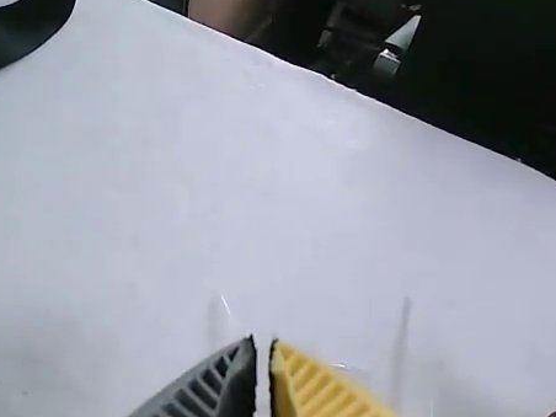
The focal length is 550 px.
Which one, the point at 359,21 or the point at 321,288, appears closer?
the point at 321,288

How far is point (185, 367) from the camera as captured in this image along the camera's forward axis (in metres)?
0.256

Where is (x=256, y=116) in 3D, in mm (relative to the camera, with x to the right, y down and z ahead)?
(-15, -66, 403)

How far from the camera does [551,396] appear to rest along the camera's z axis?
0.289 m

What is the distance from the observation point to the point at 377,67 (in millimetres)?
725

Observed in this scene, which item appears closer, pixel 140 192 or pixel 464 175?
pixel 140 192

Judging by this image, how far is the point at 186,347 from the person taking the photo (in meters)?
0.263

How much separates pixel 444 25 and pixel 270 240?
397 millimetres

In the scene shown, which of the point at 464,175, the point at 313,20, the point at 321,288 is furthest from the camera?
the point at 313,20

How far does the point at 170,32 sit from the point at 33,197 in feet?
0.664

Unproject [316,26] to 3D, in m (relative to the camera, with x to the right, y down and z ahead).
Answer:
(0.121, -0.562, 1.757)

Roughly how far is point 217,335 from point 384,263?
0.376 ft

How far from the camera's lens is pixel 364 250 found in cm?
33.4

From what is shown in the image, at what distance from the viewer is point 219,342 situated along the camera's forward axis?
0.880 feet

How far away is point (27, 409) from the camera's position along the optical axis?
0.745 ft

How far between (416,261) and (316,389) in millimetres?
239

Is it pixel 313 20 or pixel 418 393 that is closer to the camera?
pixel 418 393

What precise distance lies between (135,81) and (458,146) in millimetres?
246

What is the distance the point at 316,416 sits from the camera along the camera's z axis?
10.3 cm

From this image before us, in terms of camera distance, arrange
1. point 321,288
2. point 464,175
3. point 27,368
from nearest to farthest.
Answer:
point 27,368
point 321,288
point 464,175

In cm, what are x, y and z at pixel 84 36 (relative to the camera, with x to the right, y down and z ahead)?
(-14.1, -12.5, 42.0)

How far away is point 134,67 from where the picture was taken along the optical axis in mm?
409

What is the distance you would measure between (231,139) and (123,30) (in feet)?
0.449
